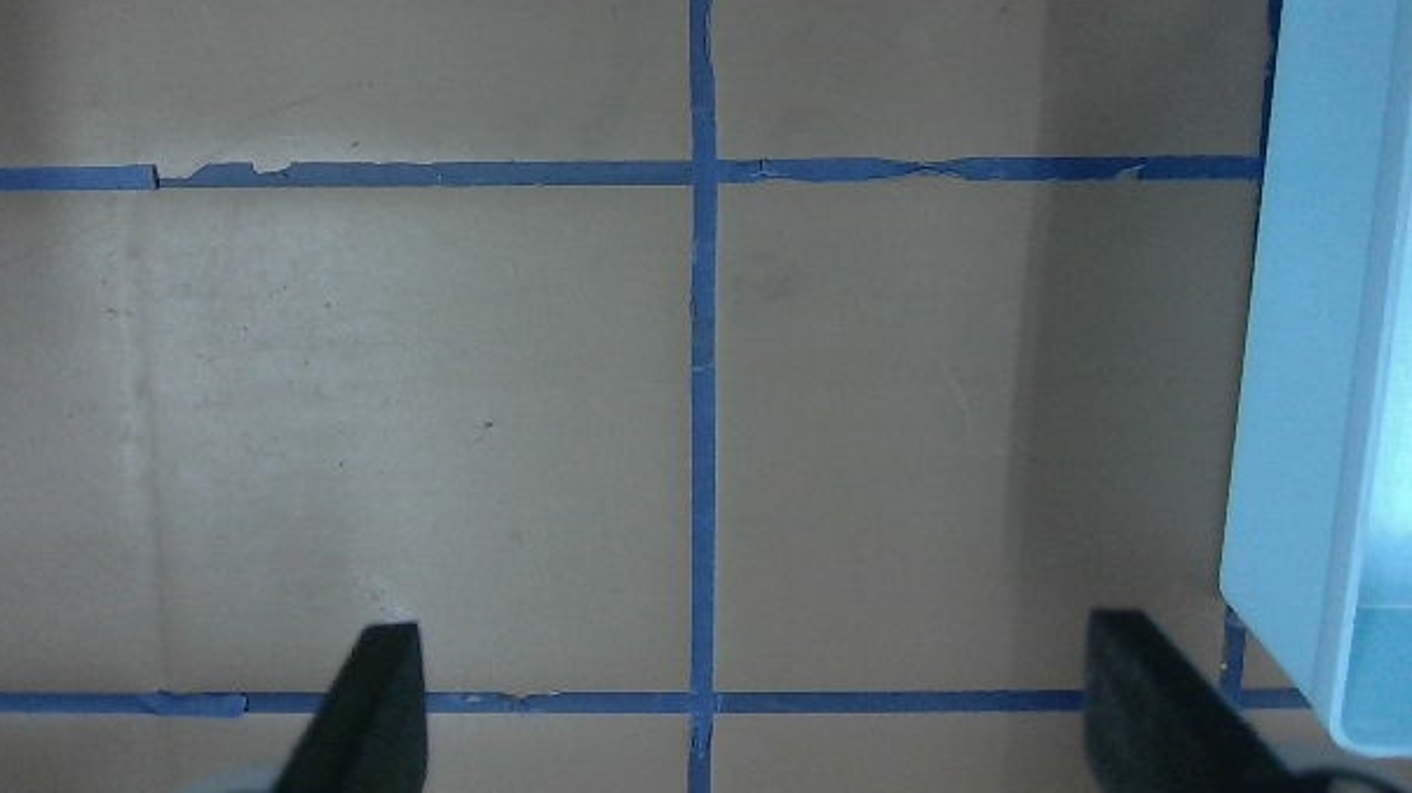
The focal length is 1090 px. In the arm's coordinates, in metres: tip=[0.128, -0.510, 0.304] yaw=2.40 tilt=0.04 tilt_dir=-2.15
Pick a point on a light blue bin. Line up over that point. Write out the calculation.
Light blue bin: at (1314, 575)
Spot straight below the gripper: (702, 334)
Gap right in the image ≈ 0.220 m
Gap up in the image ≈ -0.082 m
Image right, in the arm's axes = (cos(yaw), sin(yaw)) = (cos(2.40), sin(2.40)) = (-0.737, 0.675)
Image up, in the arm's axes = (-sin(yaw), cos(yaw)) = (-0.675, -0.737)
Move = gap right * image right + gap up * image up = 0.220 * (-0.737, 0.675) + (-0.082) * (-0.675, -0.737) = (-0.107, 0.209) m
Goal = tip + move = (0.128, -0.510) + (-0.107, 0.209) = (0.021, -0.301) m
Distance to move = sqrt((-0.107)^2 + 0.209^2) = 0.235 m
Already lined up (within 0.02 m)? 0.235 >= 0.02, so no
